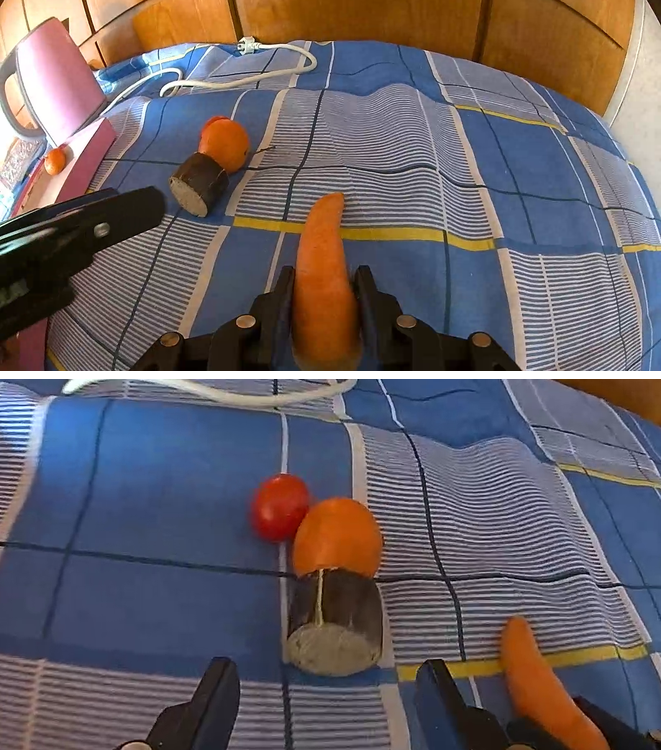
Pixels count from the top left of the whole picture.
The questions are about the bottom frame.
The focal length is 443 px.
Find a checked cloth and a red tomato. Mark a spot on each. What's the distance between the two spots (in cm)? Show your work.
Checked cloth: at (157, 510), depth ≈ 18.8 cm
Red tomato: at (281, 506), depth ≈ 18.6 cm
Gap across the image ≈ 5.7 cm
Depth gap = 18.8 − 18.6 = 0.2 cm
Straight-line distance = √(gap across the image² + depth gap²) = √(5.7² + 0.2²) = 5.7 cm
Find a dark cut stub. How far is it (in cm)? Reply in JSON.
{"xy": [334, 626], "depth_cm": 14.2}
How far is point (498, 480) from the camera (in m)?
0.250
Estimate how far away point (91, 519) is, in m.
0.178
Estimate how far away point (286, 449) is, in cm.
21.7
